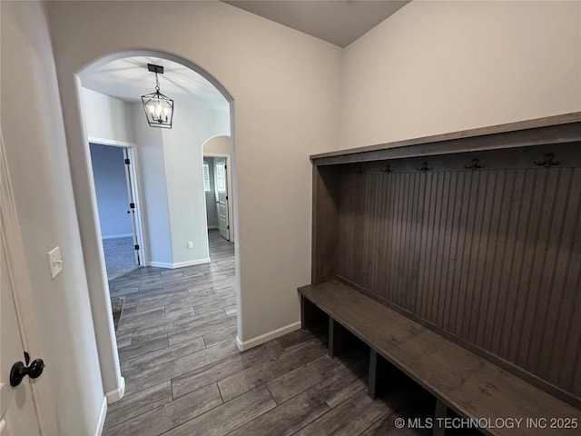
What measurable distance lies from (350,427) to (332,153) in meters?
1.91

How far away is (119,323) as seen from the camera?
251 centimetres

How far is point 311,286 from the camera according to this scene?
2.35 metres

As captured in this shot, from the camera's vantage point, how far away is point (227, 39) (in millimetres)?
1713

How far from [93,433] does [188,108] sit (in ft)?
13.4

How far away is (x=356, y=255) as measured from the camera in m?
2.23

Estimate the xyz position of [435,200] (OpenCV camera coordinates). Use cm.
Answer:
(99, -12, 157)

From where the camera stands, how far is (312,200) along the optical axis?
227 cm

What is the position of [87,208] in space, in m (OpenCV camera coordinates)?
(-1.26, -0.06, 1.43)

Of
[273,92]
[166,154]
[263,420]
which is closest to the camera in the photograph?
[263,420]

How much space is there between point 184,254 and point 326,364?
3.24 metres

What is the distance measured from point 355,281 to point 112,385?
207 centimetres

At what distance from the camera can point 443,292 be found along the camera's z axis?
5.17 ft

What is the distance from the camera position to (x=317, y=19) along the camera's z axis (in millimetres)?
1857

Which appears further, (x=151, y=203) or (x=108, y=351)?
(x=151, y=203)

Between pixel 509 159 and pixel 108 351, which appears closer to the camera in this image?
pixel 509 159

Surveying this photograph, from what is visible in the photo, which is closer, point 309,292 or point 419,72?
point 419,72

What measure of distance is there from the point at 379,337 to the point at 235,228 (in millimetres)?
1375

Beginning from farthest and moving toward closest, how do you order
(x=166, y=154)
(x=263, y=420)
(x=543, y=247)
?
(x=166, y=154) > (x=263, y=420) > (x=543, y=247)

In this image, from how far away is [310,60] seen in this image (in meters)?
2.09

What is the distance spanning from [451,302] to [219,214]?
6207mm

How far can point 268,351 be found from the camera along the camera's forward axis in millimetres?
2080

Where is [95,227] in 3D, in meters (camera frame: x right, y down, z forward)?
(-1.24, 0.06, 1.47)
